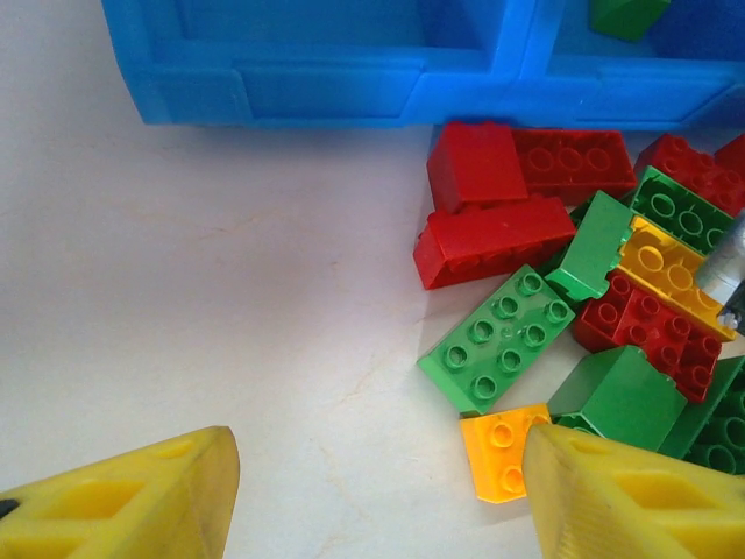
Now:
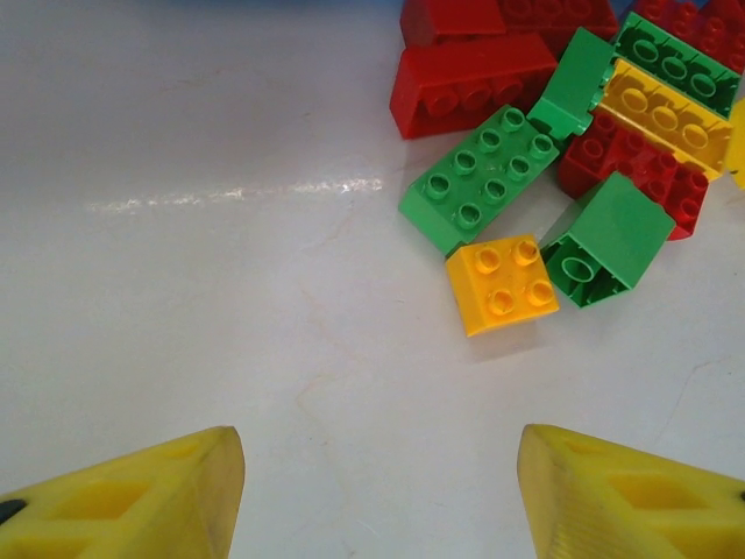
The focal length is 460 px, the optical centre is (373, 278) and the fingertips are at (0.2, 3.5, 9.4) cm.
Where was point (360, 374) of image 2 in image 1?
[373, 537]
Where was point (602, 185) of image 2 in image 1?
[614, 362]
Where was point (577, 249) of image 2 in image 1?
[589, 428]
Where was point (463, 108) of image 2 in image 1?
[485, 264]
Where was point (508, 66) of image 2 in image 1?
[528, 236]
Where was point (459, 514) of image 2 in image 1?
out of view
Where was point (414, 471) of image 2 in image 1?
out of view
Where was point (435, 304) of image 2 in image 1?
[449, 463]
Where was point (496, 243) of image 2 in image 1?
[510, 416]
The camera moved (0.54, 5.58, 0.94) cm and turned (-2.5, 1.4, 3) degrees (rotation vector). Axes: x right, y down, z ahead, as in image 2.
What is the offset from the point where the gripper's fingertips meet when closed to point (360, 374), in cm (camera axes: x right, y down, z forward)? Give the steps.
In image 1: (373, 537)
Lens distortion: small
Without the rotation = (373, 537) rotated by (2.5, -1.4, -3) degrees = (375, 511)
Shift in y = 511 - 374 = 137 px
Pixels from centre = 511 - 278 = 233 px
Depth = (focal length * move down - pixels from centre * move ahead) / shift = (460 * 5.58 - 233 * 0.94) / 137 = (2566.8 - 219.02) / 137 = 2347.78 / 137 = 17.1 cm
Right of the camera = (x - centre x) * depth / focal length = (360 - 373) * 17.1 / 460 = -0.5 cm
Down from the camera = (y - centre y) * depth / focal length = (374 - 278) * 17.1 / 460 = 3.6 cm
From the fingertips = (right, down, depth) - fingertips = (-0.5, 3.6, 17.1) - (0.2, 3.5, 9.4) = (-0.7, 0.1, 7.7) cm
Between the fingers? no
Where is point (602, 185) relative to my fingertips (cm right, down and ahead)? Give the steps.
In image 1: (614, 362)
Lens distortion: small
Without the rotation = (614, 362) rotated by (2.5, -1.4, -3) degrees = (602, 328)
Shift in y = 328 - 185 = 143 px
Pixels from centre = 328 - 278 = 50 px
Depth = (focal length * move down - pixels from centre * move ahead) / shift = (460 * 5.58 - 50 * 0.94) / 143 = (2566.8 - 47) / 143 = 2519.8 / 143 = 17.6 cm
Right of the camera = (x - centre x) * depth / focal length = (602 - 373) * 17.6 / 460 = 8.8 cm
Down from the camera = (y - centre y) * depth / focal length = (185 - 278) * 17.6 / 460 = -3.6 cm
From the fingertips = (right, down, depth) - fingertips = (8.8, -3.6, 17.6) - (0.2, 3.5, 9.4) = (8.6, -7.1, 8.2) cm
Between the fingers? no
